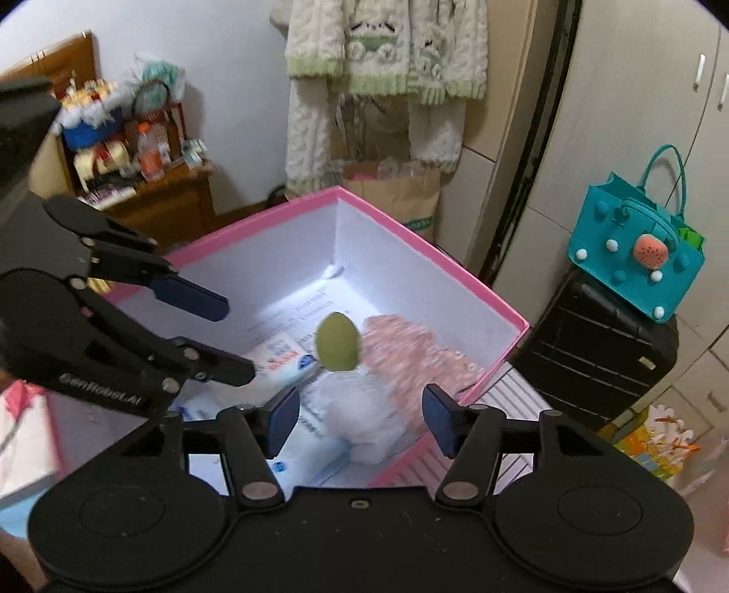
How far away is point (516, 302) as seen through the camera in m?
1.038

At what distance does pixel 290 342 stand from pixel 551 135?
829 mm

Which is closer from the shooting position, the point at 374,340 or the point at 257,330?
the point at 374,340

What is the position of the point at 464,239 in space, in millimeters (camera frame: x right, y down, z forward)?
(393, -286, 1201)

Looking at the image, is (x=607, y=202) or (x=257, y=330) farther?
(x=607, y=202)

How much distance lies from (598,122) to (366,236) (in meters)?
0.733

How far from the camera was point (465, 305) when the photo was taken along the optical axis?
24.0cm

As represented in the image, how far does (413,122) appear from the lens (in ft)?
3.123

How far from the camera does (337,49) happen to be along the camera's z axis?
21.98 inches

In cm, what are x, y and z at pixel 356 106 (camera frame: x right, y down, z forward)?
(-0.7, -83.2, 116.3)

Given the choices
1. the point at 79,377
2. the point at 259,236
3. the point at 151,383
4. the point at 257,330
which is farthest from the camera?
the point at 257,330

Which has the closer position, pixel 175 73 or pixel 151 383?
pixel 151 383

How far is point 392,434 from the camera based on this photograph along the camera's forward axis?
8.75 inches

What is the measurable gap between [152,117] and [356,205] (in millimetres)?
1021

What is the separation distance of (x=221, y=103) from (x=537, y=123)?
110.3 cm

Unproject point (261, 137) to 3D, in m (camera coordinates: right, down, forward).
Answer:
(-0.407, -0.753, 1.244)

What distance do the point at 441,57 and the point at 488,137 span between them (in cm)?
31.9

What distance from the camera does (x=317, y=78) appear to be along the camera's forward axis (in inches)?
25.41

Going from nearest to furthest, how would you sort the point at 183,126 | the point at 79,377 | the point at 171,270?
the point at 79,377 → the point at 171,270 → the point at 183,126

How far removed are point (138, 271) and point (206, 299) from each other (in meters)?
0.049

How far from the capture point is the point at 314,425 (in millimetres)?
246

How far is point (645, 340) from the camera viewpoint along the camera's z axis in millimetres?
544

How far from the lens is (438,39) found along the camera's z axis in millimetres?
650
